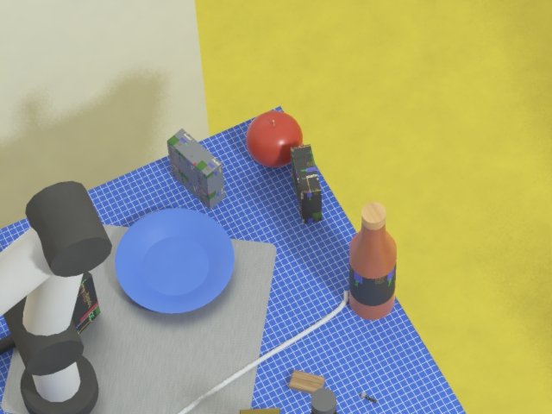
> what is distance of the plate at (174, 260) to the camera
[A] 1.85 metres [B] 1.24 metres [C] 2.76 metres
[C] 2.76 metres
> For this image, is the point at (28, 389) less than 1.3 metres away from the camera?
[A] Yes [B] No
[B] No
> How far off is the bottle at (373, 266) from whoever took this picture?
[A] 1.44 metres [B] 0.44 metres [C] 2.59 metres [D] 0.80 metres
[C] 2.59 metres
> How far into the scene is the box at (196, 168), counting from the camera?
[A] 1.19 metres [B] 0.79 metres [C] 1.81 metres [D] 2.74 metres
[D] 2.74 metres
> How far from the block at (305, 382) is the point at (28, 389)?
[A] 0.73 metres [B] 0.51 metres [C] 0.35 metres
[C] 0.35 metres
